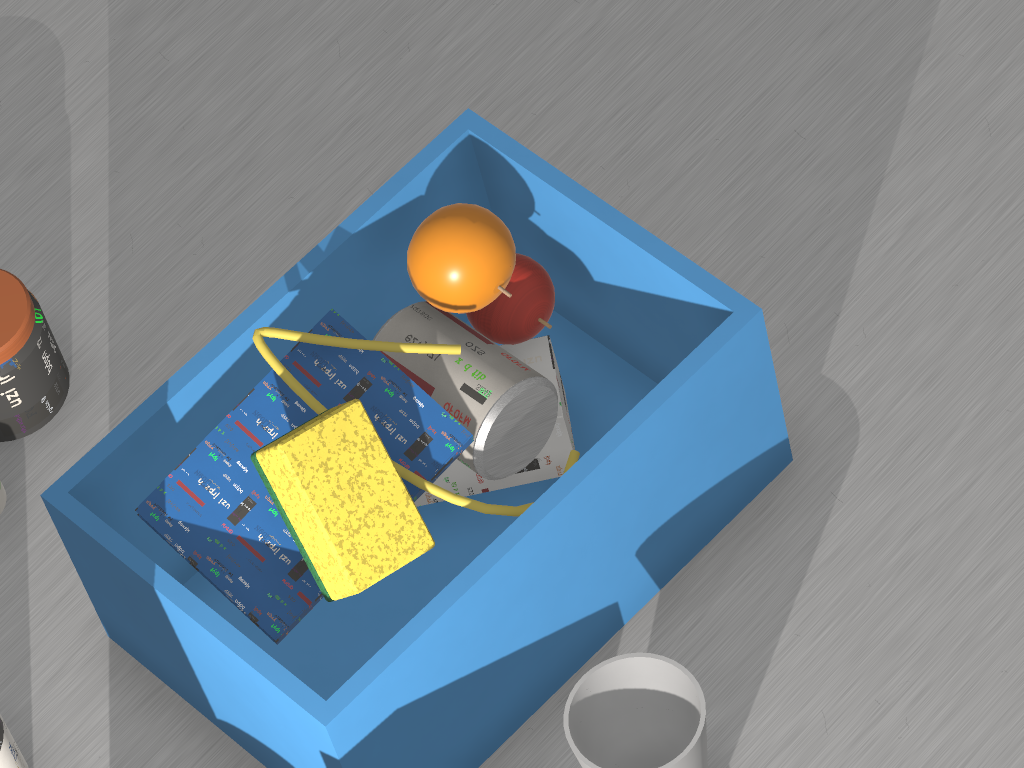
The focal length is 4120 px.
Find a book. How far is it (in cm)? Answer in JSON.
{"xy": [235, 499], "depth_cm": 254.1}
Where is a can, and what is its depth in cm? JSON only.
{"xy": [477, 389], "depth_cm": 256.4}
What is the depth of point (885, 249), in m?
2.755
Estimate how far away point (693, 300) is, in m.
2.573
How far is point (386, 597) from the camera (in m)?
2.661
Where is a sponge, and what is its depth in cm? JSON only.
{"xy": [343, 500], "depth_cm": 248.2}
